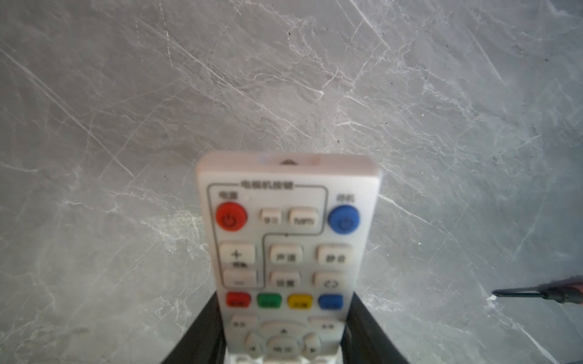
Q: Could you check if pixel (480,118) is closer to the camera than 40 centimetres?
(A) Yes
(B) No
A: (A) Yes
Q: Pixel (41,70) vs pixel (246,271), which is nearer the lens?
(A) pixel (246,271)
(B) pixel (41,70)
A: (A) pixel (246,271)
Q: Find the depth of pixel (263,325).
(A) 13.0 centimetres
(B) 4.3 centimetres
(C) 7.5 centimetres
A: (C) 7.5 centimetres
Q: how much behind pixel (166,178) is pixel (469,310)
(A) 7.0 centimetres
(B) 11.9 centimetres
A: (A) 7.0 centimetres
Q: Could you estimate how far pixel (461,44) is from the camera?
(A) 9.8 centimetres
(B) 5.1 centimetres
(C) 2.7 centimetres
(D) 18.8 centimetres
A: (D) 18.8 centimetres
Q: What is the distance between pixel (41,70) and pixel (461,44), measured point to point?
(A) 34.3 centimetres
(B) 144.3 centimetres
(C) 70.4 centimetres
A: (A) 34.3 centimetres
